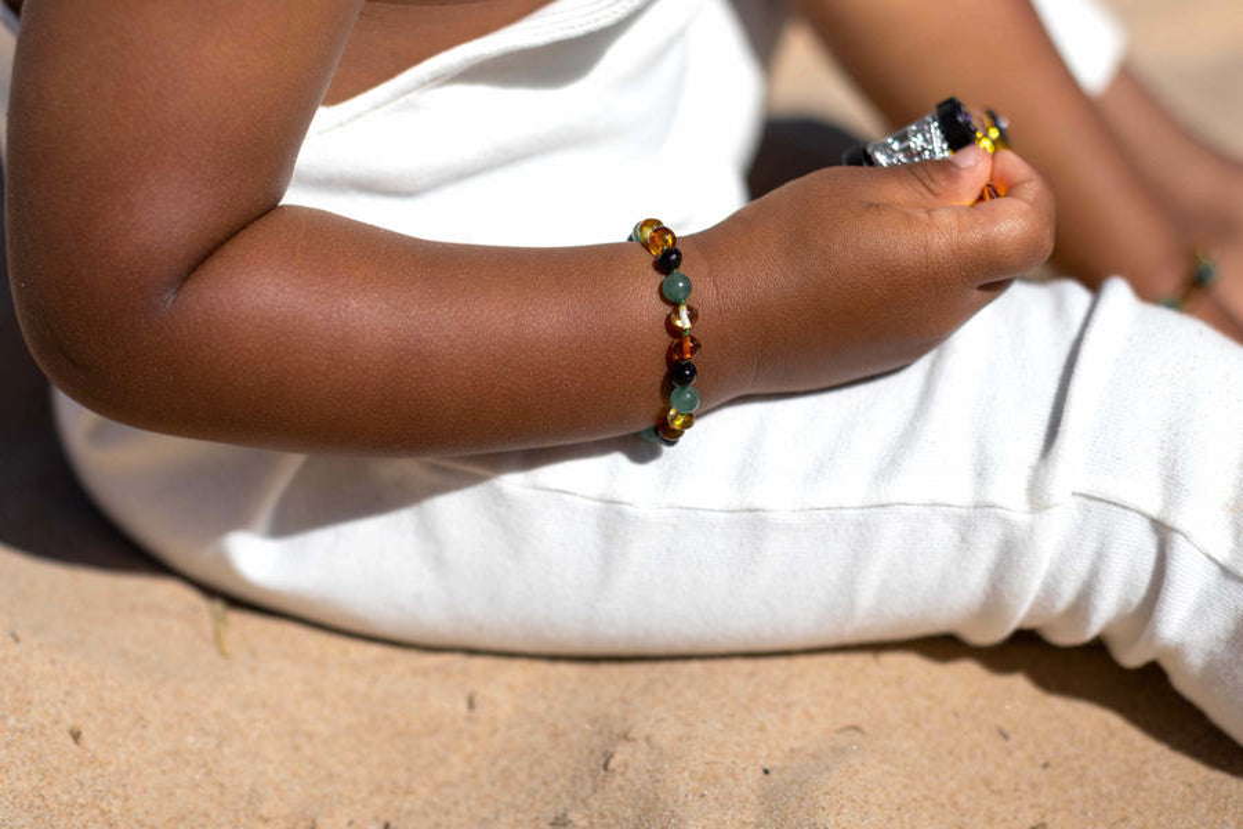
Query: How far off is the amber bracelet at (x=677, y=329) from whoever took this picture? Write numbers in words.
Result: Thirty-three centimetres
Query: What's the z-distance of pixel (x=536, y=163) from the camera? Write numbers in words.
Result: Thirty-seven centimetres
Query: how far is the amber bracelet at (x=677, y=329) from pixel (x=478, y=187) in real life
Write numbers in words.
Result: Six centimetres
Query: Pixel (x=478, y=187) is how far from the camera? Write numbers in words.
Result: Thirty-six centimetres
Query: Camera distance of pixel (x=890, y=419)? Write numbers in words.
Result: Thirty-six centimetres
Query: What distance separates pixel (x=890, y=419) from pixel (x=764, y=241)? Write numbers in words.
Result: Five centimetres
